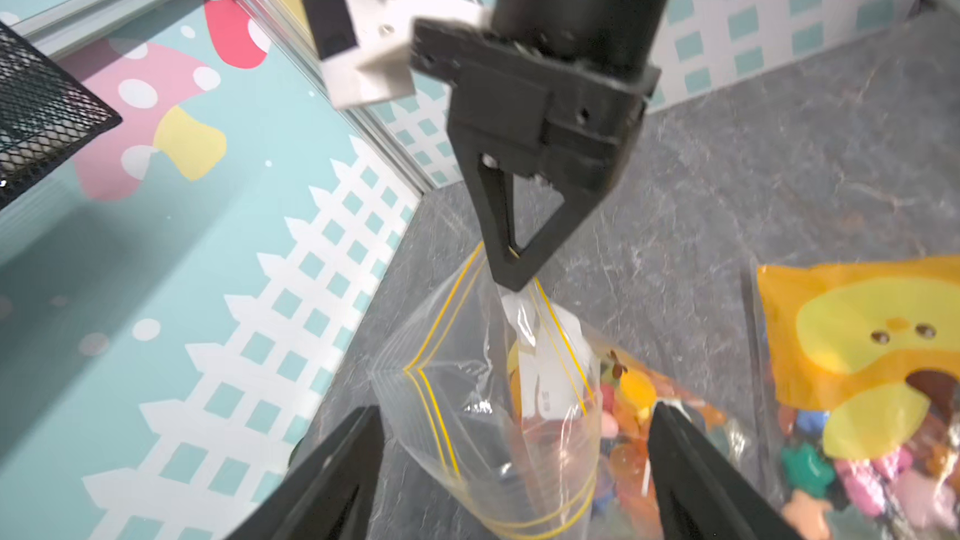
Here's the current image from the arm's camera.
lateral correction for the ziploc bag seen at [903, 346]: Right 21.0 cm.
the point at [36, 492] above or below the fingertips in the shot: Below.
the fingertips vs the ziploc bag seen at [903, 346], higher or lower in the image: Lower.
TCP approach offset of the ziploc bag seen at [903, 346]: 8.6 cm.
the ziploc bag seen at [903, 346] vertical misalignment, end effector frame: Down 6.0 cm.
